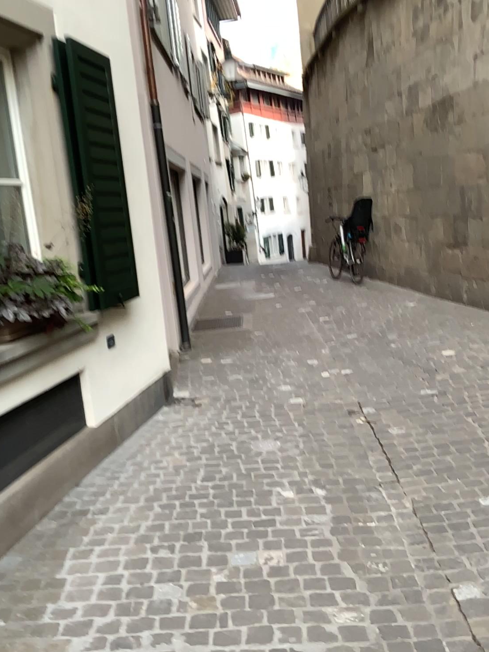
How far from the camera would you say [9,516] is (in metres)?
3.25

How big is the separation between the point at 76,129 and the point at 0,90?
452mm

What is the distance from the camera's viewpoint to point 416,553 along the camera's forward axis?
115 inches

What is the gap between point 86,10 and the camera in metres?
4.43

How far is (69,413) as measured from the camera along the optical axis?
3942mm

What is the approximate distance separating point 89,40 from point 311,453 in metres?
2.86

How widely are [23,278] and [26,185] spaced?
0.50 meters

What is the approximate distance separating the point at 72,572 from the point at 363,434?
2.08m

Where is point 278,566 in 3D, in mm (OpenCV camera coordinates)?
(137, 978, 2879)

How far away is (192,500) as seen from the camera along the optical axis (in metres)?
3.55

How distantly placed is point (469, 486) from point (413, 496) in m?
0.29

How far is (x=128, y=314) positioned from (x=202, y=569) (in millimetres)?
2275

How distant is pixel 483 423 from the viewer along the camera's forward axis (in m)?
4.30

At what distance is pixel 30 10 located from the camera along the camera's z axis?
11.8 feet

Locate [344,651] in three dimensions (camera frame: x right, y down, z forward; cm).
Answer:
(33, 108, 234)

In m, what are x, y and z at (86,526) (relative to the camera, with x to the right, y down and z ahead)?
(-0.74, 0.94, 3.31)

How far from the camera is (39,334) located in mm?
3364

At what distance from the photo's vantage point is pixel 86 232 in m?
4.07
